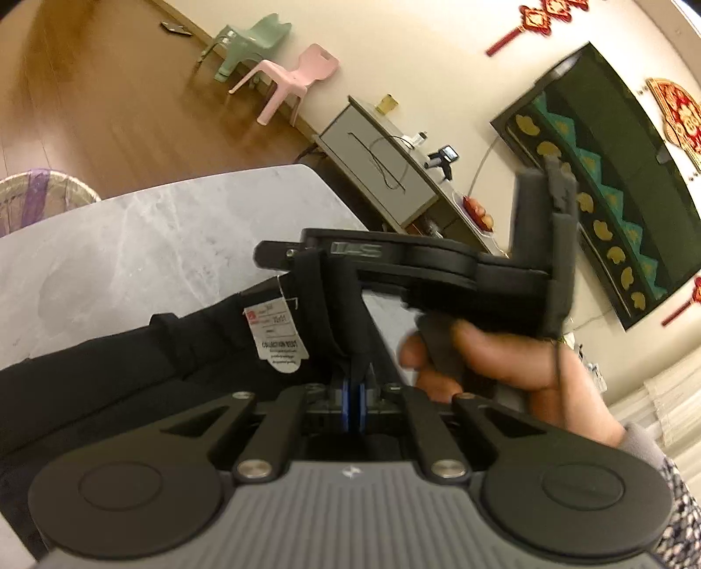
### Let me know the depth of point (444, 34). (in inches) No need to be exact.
50 inches

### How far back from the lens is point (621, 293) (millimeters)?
1348 millimeters

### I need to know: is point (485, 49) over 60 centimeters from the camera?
Yes

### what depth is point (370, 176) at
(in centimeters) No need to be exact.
146 centimeters

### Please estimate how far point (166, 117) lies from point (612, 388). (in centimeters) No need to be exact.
291 centimeters

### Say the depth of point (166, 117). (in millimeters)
1047 millimeters

